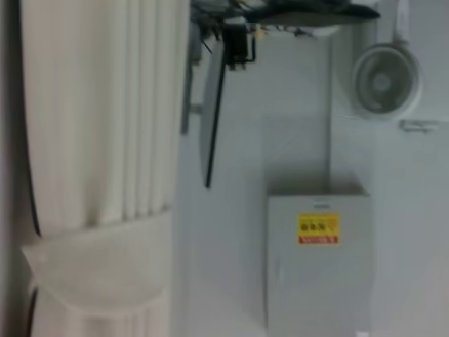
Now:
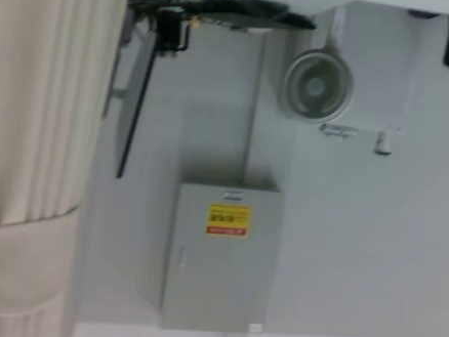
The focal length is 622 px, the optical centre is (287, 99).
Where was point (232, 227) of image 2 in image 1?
[324, 235]
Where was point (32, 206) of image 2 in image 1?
[127, 204]
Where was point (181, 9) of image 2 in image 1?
[245, 20]
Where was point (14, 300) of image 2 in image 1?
[121, 298]
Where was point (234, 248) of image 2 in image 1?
[329, 256]
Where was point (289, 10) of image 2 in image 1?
[350, 1]
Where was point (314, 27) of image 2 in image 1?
[377, 15]
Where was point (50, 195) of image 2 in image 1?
[142, 192]
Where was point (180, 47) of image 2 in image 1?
[249, 59]
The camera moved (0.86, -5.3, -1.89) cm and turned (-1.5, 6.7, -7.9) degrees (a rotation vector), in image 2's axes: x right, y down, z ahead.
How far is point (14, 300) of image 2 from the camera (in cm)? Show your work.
Same point in image 1: (121, 298)
Lens distortion: small
Without the rotation = (121, 298) rotated by (1.5, -6.7, 7.9) degrees = (16, 258)
Shift in y = 258 - 300 = -42 px
Pixels from centre = 258 - 99 = 159 px
Depth = (focal length * move down - pixels from centre * move ahead) / shift = (622 * (-5.3) - 159 * (-1.89)) / (-42) = (-3296.6 - (-300.51)) / (-42) = -2996.09 / (-42) = 71.3 cm
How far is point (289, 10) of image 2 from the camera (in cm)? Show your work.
Same point in image 1: (350, 1)
Lens distortion: small
Without the rotation = (350, 1) rotated by (1.5, -6.7, 7.9) degrees = (291, -10)
Shift in y = -10 - 10 = -20 px
Pixels from centre = -10 - 99 = -109 px
Depth = (focal length * move down - pixels from centre * move ahead) / shift = (622 * (-5.3) - (-109) * (-1.89)) / (-20) = (-3296.6 - 206.01) / (-20) = -3502.61 / (-20) = 175.1 cm
